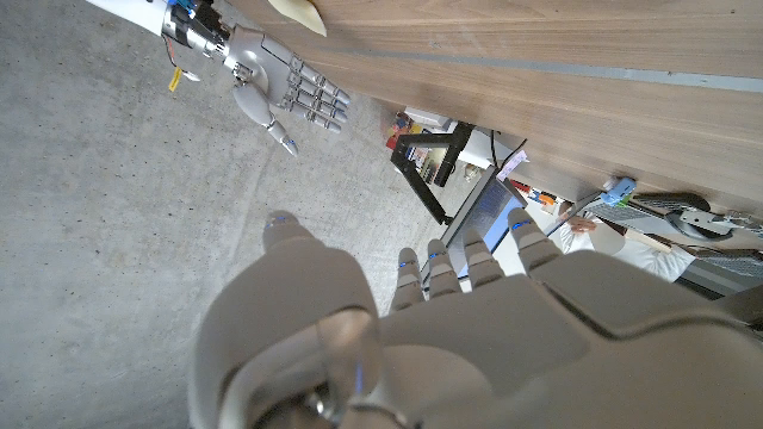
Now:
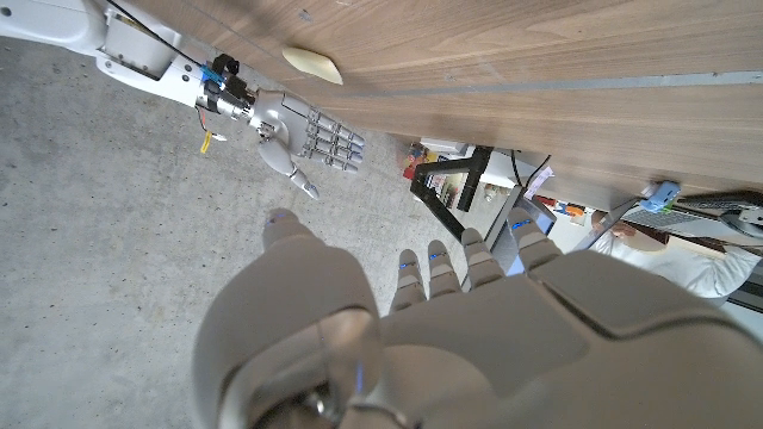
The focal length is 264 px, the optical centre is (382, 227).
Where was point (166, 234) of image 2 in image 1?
[127, 176]
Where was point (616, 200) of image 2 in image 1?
[582, 192]
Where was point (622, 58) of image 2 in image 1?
[593, 46]
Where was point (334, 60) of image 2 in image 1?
[318, 7]
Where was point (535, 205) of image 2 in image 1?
[508, 188]
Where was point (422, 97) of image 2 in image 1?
[407, 61]
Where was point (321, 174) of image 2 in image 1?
[301, 132]
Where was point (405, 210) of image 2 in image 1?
[386, 181]
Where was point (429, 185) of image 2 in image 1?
[411, 157]
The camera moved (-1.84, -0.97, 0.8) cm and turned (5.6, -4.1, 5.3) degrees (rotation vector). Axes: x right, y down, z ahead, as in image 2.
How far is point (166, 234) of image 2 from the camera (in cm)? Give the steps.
Same point in image 1: (127, 176)
Lens distortion: small
Corrected for the turn = (127, 176) rotated by (-5.6, 4.1, -5.3) degrees = (161, 226)
Parallax in y = 226 - 234 = -8 px, too small to triangulate
Depth ≈ 75.6 cm
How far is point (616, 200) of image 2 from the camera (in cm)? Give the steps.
Same point in image 1: (582, 192)
Lens distortion: small
Corrected for the turn = (582, 192) rotated by (-5.6, 4.1, -5.3) degrees = (608, 197)
Parallax in x = 608 - 616 = -8 px, too small to triangulate
Depth ≈ 81.1 cm
